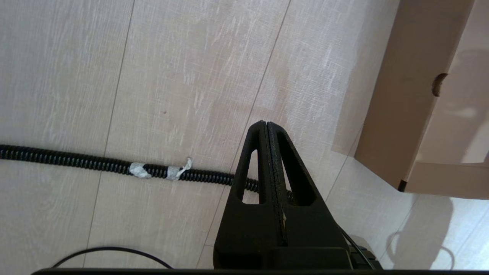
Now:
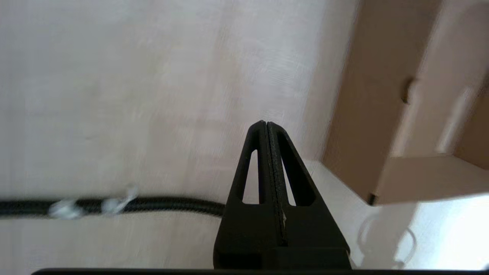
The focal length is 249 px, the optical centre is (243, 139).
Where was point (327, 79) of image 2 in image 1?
[365, 80]
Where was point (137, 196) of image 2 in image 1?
[192, 167]
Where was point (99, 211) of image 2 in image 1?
[161, 176]
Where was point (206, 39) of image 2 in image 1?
[264, 39]
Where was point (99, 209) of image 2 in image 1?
[161, 174]
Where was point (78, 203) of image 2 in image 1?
[145, 167]
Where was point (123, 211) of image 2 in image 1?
[179, 178]
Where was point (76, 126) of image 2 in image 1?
[156, 102]
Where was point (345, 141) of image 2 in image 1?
[378, 135]
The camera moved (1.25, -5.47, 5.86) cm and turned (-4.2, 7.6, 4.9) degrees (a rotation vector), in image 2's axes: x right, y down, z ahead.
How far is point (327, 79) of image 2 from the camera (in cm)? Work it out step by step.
Same point in image 1: (365, 80)
Lens distortion: small
Without the rotation = (365, 80) rotated by (4.2, -7.6, -4.9) degrees = (322, 55)
Shift in y = 55 − 79 = -24 px
Pixels from centre = 55 − 139 = -84 px
Depth = (focal length × move down − pixels from centre × move ahead) / shift = (249 × (-5.47) − (-84) × 5.86) / (-24) = (-1362.03 − (-492.24)) / (-24) = -869.79 / (-24) = 36.2 cm
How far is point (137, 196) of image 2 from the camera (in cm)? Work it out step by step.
Same point in image 1: (192, 167)
Lens distortion: small
Without the rotation = (192, 167) rotated by (4.2, -7.6, -4.9) degrees = (159, 155)
Shift in y = 155 − 196 = -41 px
Pixels from centre = 155 − 139 = 16 px
Depth = (focal length × move down − pixels from centre × move ahead) / shift = (249 × (-5.47) − 16 × 5.86) / (-41) = (-1362.03 − 93.76) / (-41) = -1455.79 / (-41) = 35.5 cm
